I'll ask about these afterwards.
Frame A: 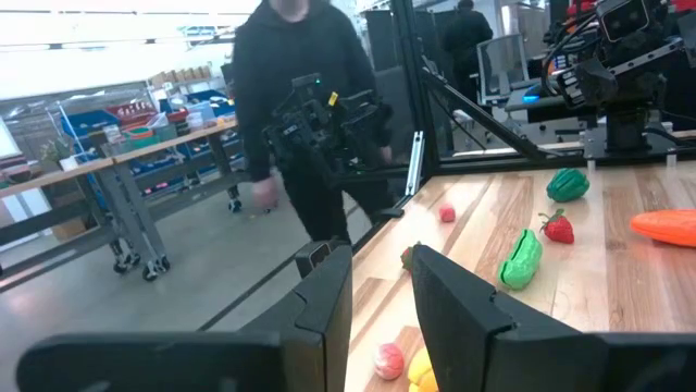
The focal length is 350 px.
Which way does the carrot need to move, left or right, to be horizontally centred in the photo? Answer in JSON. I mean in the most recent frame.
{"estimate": "left"}
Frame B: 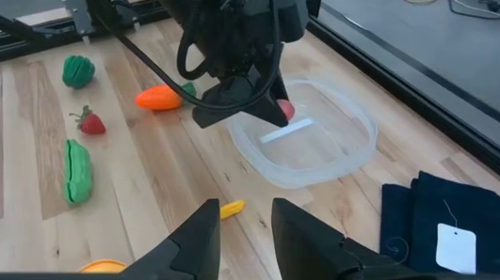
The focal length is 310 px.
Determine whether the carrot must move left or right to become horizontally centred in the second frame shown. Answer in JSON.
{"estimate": "right"}
